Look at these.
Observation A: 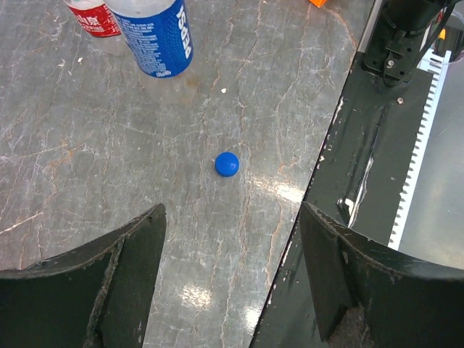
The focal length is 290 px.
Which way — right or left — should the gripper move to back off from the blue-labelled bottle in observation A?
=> right
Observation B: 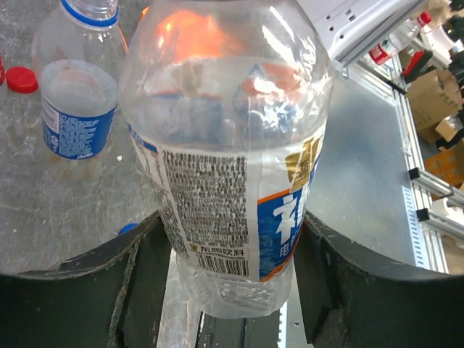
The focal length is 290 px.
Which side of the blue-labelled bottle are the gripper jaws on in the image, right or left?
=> right
